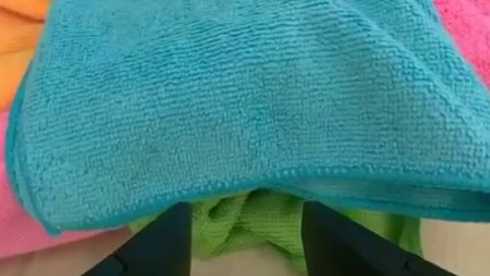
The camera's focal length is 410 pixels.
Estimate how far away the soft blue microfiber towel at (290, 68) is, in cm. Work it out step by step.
Physical size: about 16.4 cm
Edge pixels: (25, 76), (467, 64)
Size in the image = sqrt((467 - 25)^2 + (76 - 64)^2) = 442 px
Distance = focal length * physical size / size in the image = 410 * 16.4 / 442 = 15.2 cm
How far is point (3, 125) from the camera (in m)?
0.175
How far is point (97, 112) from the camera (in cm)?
14.6
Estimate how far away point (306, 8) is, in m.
0.143
